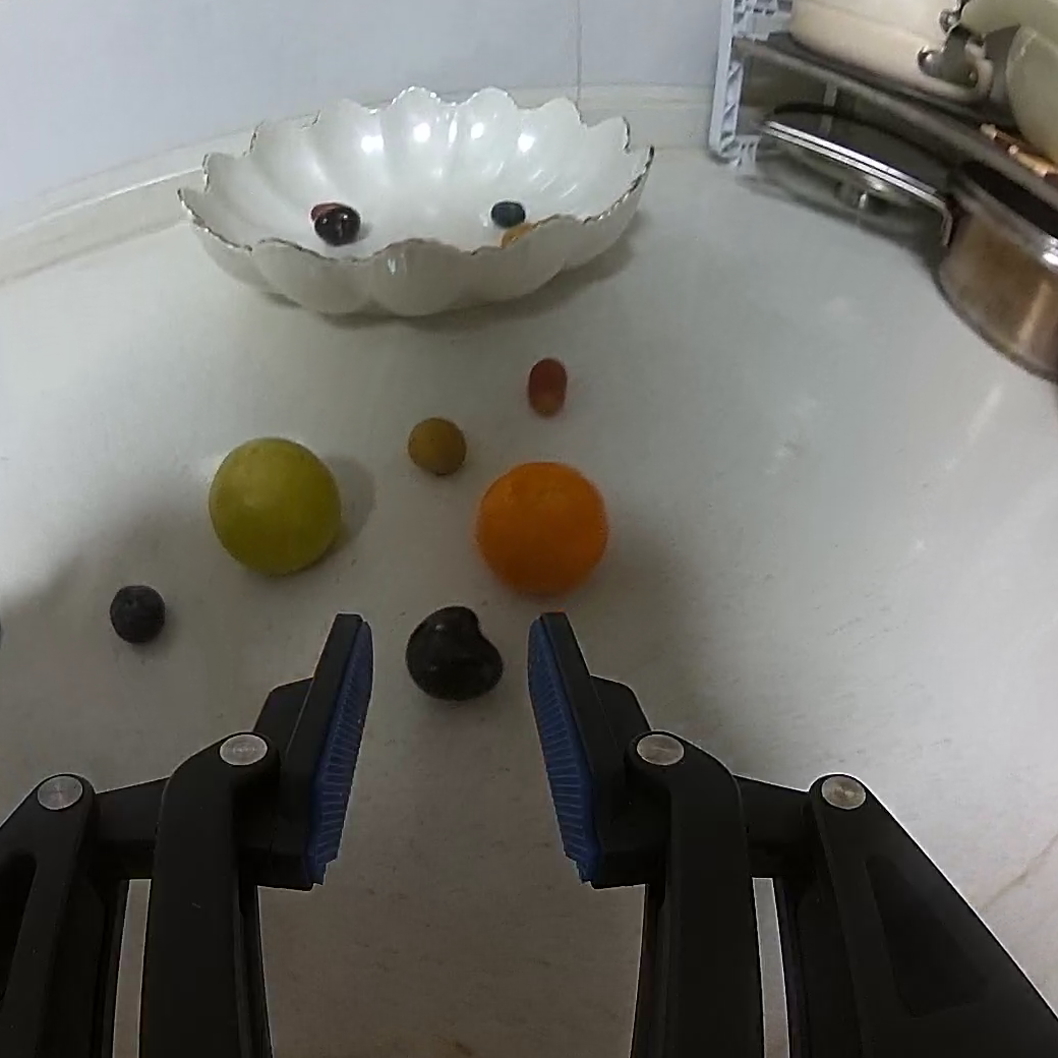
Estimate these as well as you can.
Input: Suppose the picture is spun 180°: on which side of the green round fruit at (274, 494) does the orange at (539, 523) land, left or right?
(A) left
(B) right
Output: A
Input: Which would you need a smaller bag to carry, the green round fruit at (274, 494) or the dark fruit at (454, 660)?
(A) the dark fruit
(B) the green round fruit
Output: A
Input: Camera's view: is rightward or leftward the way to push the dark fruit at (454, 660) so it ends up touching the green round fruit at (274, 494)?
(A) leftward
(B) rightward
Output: A
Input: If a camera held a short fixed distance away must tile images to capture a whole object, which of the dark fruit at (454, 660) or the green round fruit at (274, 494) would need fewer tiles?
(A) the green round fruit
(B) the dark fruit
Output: B
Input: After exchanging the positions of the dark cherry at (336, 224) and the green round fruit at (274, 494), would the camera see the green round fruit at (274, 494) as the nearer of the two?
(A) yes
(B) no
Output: B
